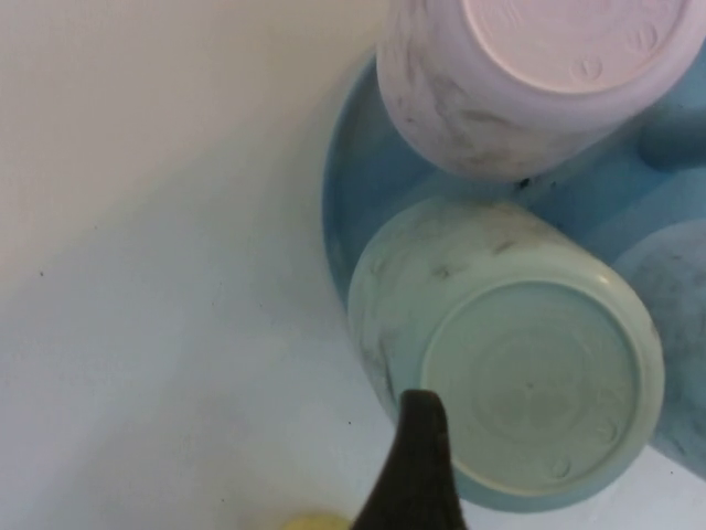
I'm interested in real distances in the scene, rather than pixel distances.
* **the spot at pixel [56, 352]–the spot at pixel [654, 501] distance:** 10.5 inches
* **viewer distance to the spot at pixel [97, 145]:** 11.2 inches
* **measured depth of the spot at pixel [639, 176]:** 10.6 inches
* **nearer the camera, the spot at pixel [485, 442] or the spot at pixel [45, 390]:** the spot at pixel [485, 442]
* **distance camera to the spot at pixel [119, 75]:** 11.1 inches
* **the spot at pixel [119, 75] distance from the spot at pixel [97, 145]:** 1.2 inches
